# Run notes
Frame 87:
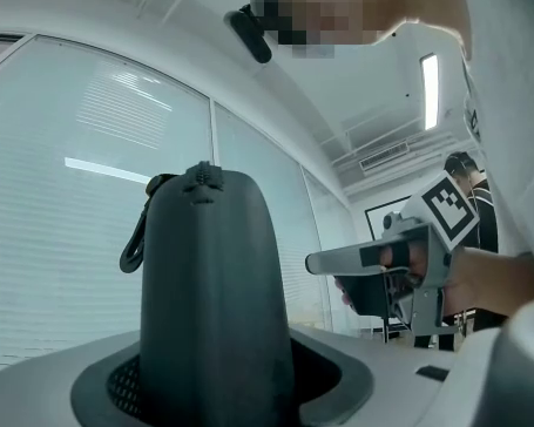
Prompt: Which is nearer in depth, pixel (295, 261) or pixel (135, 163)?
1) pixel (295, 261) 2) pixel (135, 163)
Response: 2)

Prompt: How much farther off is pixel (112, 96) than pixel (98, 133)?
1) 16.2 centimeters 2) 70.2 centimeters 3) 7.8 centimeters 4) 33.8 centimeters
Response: 3)

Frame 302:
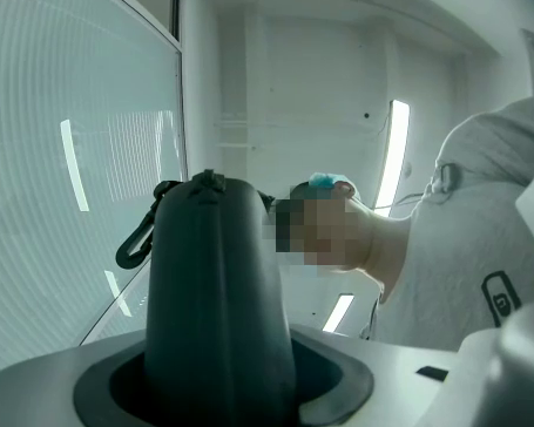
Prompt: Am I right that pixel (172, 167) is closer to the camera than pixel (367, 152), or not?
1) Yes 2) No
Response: 1)

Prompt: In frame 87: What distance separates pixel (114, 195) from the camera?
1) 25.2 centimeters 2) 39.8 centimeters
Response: 2)

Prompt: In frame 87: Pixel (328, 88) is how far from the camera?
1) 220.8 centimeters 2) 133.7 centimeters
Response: 1)

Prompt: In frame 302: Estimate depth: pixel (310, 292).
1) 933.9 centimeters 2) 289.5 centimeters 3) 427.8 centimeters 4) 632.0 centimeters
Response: 2)

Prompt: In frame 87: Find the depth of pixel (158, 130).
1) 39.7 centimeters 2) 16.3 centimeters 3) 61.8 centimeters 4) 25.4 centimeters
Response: 3)

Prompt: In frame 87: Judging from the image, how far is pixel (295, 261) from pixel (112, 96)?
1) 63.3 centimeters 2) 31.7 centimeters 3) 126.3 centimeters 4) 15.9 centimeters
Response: 3)

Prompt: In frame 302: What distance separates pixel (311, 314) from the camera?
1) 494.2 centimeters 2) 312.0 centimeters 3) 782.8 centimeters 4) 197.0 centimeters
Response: 2)

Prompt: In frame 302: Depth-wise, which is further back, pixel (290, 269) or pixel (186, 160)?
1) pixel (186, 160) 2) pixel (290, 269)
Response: 2)

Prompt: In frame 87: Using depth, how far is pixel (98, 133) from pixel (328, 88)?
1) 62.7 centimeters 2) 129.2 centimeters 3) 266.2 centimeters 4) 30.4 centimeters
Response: 3)

